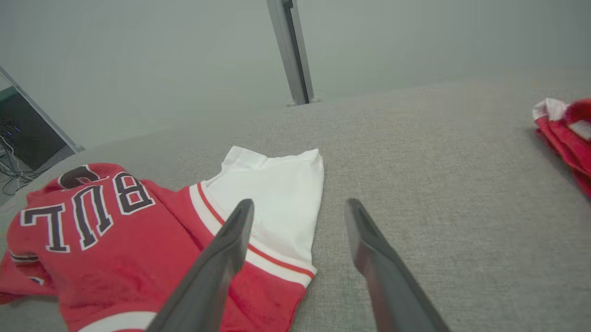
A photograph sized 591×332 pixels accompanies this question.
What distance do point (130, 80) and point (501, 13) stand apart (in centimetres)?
102.9

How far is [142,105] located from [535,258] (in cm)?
99.9

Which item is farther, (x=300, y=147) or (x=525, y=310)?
(x=300, y=147)

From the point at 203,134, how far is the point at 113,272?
271 millimetres

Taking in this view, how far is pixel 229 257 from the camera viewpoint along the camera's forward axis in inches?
2.98

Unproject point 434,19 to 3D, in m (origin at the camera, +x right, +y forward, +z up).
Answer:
(0.324, 0.510, 0.386)

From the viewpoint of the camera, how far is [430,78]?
0.601m

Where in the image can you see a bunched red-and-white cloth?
(565,133)

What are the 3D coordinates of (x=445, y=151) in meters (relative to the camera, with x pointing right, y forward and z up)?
(0.140, 0.208, 0.031)

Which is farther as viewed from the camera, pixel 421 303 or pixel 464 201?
pixel 464 201

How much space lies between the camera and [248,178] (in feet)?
0.703

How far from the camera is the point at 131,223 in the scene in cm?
16.5

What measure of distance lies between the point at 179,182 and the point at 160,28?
0.584 m

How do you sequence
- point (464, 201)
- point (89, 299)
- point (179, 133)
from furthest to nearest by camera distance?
point (179, 133) > point (464, 201) > point (89, 299)

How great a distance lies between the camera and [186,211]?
0.189 meters

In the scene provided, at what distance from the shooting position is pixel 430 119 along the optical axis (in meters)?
0.254

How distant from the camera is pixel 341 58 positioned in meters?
0.601

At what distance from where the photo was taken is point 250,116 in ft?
1.288
